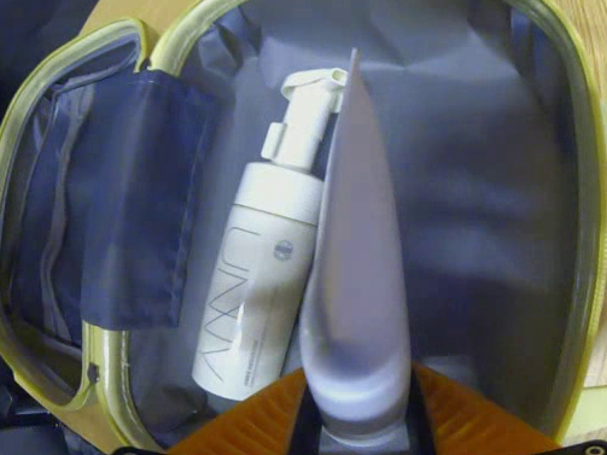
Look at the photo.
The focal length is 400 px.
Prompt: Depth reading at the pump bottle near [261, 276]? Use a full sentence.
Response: By my estimate, the pump bottle near [261, 276] is 172 mm from the camera.

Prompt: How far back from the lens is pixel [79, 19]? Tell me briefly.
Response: The distance from the camera to pixel [79, 19] is 508 mm.

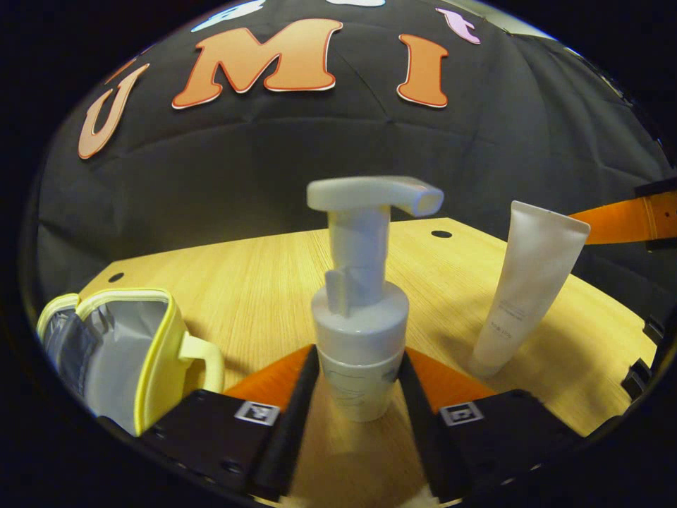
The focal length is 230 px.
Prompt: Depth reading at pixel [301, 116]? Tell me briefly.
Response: By my estimate, pixel [301, 116] is 395 mm from the camera.

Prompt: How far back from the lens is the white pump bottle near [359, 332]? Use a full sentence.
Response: The distance from the camera to the white pump bottle near [359, 332] is 85 mm.

